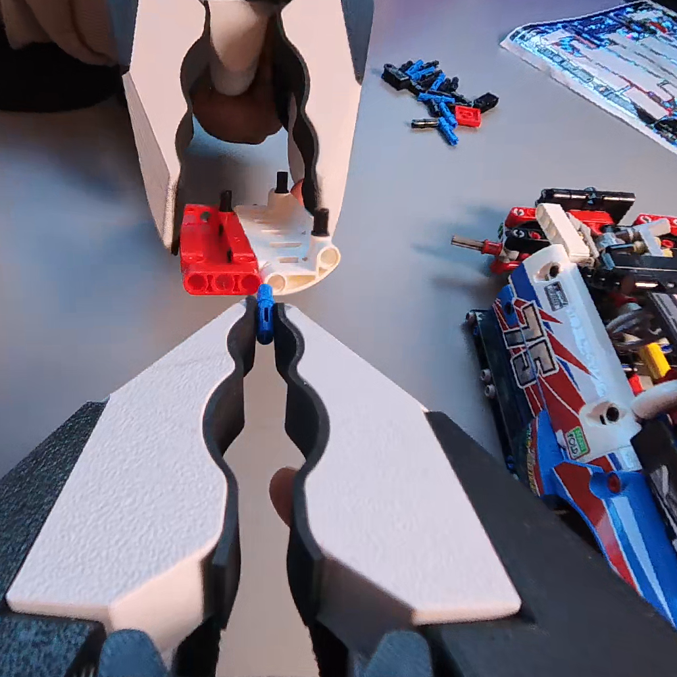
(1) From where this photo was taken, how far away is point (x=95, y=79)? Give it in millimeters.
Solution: Approx. 313 mm
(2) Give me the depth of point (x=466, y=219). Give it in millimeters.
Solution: Approx. 307 mm
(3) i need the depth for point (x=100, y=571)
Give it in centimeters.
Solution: Approx. 6.3 cm
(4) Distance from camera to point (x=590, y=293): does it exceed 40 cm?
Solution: Nope
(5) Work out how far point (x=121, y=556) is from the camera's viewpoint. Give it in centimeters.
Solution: Approx. 6.5 cm
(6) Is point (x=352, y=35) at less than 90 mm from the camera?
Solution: Nope
